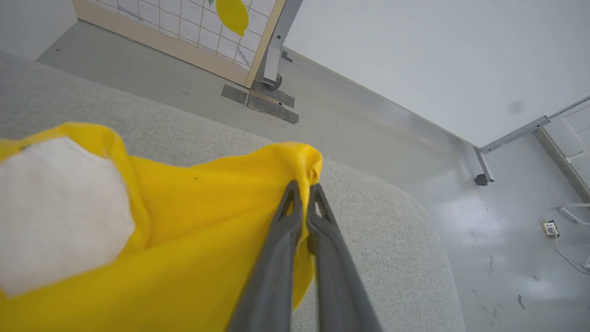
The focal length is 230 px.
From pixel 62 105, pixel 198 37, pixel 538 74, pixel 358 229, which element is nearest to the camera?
pixel 62 105

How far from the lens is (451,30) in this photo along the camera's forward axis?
2.176 ft

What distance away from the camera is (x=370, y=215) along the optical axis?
228 millimetres

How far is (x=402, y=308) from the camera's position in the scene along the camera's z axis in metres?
0.192

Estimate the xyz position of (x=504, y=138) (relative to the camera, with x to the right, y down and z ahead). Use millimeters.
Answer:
(980, -125, 1020)

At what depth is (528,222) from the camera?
1102mm

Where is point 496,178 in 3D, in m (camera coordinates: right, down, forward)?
(1.059, 0.070, 1.151)

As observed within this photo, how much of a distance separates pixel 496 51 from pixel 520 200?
91.4 centimetres

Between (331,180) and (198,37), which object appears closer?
(331,180)

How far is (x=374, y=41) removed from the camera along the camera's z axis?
2.345 feet

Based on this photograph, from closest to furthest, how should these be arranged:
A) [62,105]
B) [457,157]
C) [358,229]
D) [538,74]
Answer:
[62,105]
[358,229]
[538,74]
[457,157]

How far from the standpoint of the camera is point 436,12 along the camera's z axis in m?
0.627

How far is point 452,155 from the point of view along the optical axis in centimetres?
106.7

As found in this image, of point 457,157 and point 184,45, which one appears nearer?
point 184,45

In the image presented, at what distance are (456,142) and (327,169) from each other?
1.206 m

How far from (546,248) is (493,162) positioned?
49.3 centimetres

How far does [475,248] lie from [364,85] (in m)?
0.742

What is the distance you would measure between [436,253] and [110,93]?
0.354 metres

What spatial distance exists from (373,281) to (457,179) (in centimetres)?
102.9

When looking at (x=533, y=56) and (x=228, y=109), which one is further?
(x=533, y=56)

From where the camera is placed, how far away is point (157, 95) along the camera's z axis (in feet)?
1.807

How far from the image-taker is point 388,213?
0.244 meters

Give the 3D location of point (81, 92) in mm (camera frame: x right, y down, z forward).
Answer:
(-154, -53, 159)
